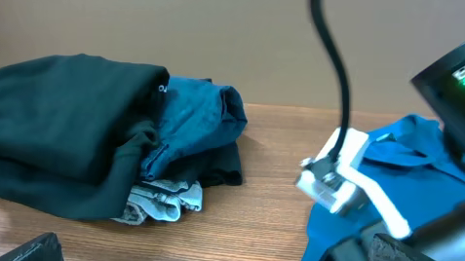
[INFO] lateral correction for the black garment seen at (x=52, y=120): Left by 6 inches
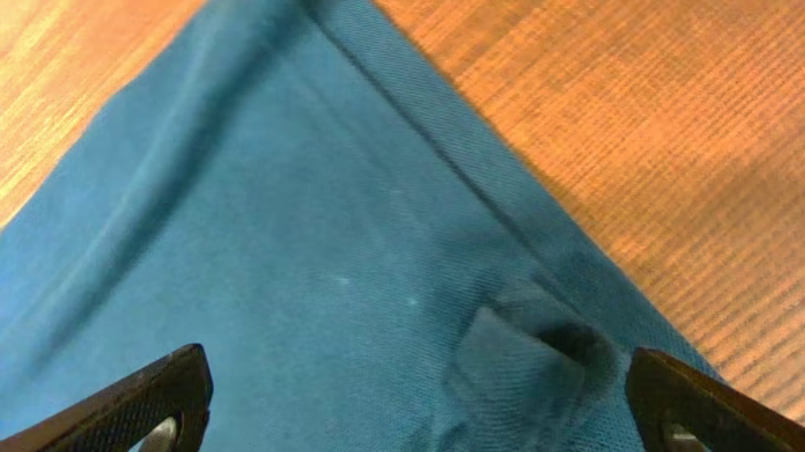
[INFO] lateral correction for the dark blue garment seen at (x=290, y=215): Left by 2 inches
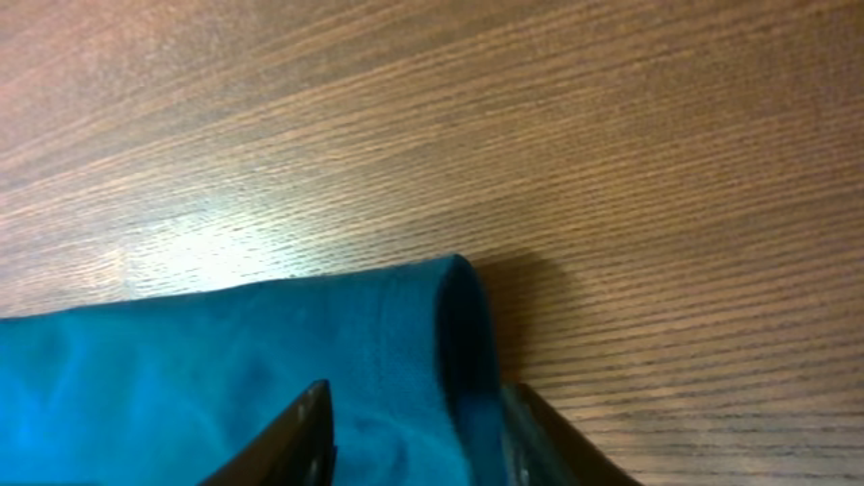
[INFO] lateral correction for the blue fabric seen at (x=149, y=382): Left by 5 inches
